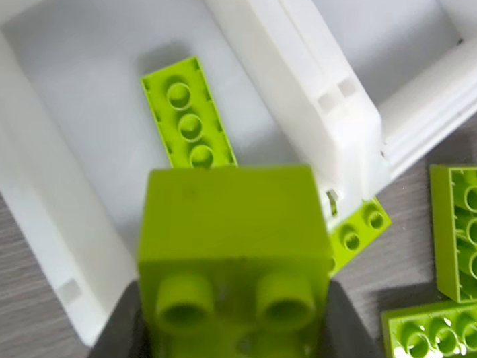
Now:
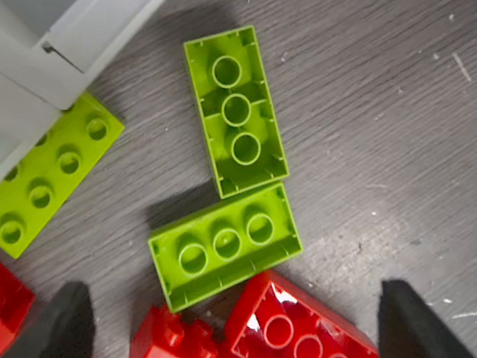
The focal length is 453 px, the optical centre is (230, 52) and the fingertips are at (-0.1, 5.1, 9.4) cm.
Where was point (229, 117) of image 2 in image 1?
[471, 236]
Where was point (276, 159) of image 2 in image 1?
out of view
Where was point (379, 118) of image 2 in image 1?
out of view
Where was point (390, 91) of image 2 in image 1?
out of view
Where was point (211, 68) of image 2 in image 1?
[464, 192]
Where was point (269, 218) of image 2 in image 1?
out of view
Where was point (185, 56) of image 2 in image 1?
[434, 174]
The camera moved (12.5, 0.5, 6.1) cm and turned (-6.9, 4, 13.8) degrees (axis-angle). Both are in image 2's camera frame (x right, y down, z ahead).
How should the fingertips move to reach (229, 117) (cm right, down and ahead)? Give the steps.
Same point in image 1: (471, 236)
Lens distortion: small
Without the rotation = (471, 236) rotated by (6.9, -4, -13.8) degrees = (453, 116)
Disparity in x = 453 - 229 = 224 px
Pixels from centre = 453 - 230 = 223 px
Depth = (focal length * move right - pixels from centre * move ahead) / disparity = (453 * 12.5 - 223 * 6.1) / 224 = (5662.5 - 1360.3) / 224 = 4302.2 / 224 = 19.2 cm
Right of the camera: about 0.0 cm
Down from the camera: about 2.6 cm
Offset = (right, down, depth) - fingertips = (0.0, 2.6, 19.2) - (-0.1, 5.1, 9.4) = (0.1, -2.5, 9.8) cm
Between the fingers? no
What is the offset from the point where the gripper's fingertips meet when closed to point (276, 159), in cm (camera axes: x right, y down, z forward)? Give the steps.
Same point in image 1: out of view, so can't triangulate
Depth by eye: about 20.0 cm
Right of the camera: about 2.0 cm
Down from the camera: about 4.4 cm
Offset = (right, down, depth) - fingertips = (2.0, 4.4, 20.0) - (-0.1, 5.1, 9.4) = (2.1, -0.7, 10.6) cm
Between the fingers? no
